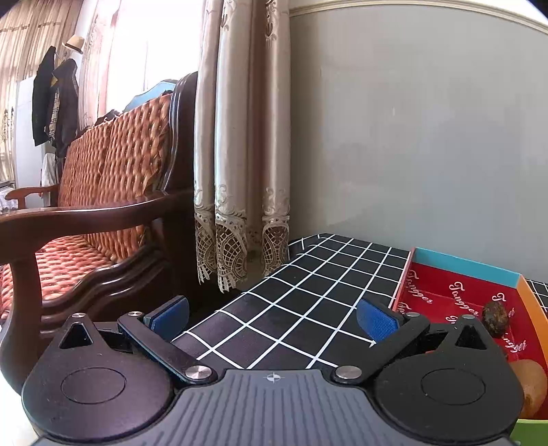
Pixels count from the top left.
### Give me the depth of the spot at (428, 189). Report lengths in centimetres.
42.4 cm

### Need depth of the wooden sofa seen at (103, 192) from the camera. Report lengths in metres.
0.778 m

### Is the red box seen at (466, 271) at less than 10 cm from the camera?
no

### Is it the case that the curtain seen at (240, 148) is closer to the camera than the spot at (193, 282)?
yes

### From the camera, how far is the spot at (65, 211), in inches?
13.3 in

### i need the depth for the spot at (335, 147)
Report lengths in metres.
0.510 m

